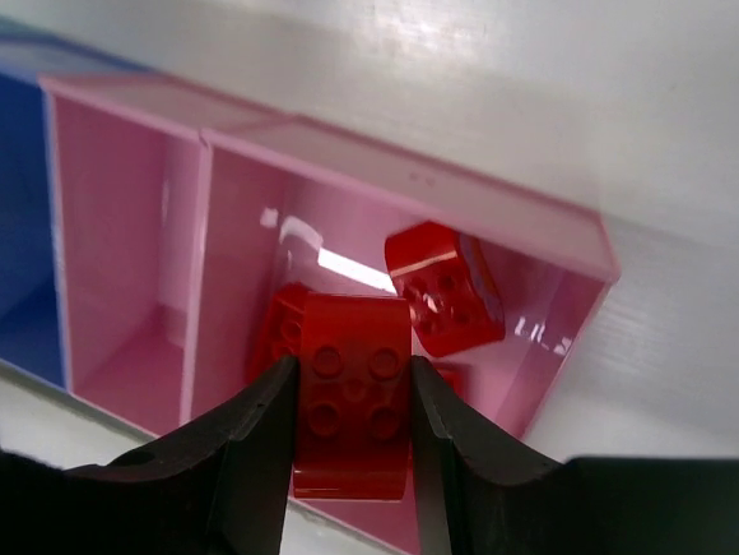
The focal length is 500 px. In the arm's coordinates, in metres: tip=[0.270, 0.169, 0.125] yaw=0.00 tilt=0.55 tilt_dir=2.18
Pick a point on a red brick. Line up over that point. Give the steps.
Red brick: at (352, 396)
Going straight down, the gripper lands at: (353, 366)
Gap right in the picture ≈ 0.005 m
Gap up in the picture ≈ 0.000 m
Picture right, in the arm's axes = (cos(yaw), sin(yaw)) = (cos(0.00), sin(0.00)) = (1.000, 0.000)
Picture up, in the arm's axes = (-sin(yaw), cos(yaw)) = (0.000, 1.000)
Move = gap right × picture right + gap up × picture up = 0.005 × (1.000, 0.000) + 0.000 × (0.000, 1.000) = (0.005, 0.000) m
New position = tip + move = (0.270, 0.169) + (0.005, 0.000) = (0.275, 0.169) m
Length of the move = √(0.005² + 0.000²) = 0.005 m
Lined up before the move (within 0.02 m)? 0.005 < 0.02, so yes
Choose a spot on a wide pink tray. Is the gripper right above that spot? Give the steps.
Wide pink tray: at (567, 244)
Going straight down, the gripper lands at: (353, 366)
Gap right in the picture ≈ 0.056 m
Gap up in the picture ≈ 0.029 m
Picture right, in the arm's axes = (cos(yaw), sin(yaw)) = (cos(0.00), sin(0.00)) = (1.000, 0.000)
Picture up, in the arm's axes = (-sin(yaw), cos(yaw)) = (0.000, 1.000)
Move = gap right × picture right + gap up × picture up = 0.056 × (1.000, 0.000) + 0.029 × (0.000, 1.000) = (0.056, 0.029) m
New position = tip + move = (0.270, 0.169) + (0.056, 0.029) = (0.326, 0.198) m
Length of the move = √(0.056² + 0.029²) = 0.063 m
Lined up (within 0.02 m)? 0.063 ≥ 0.02, so no
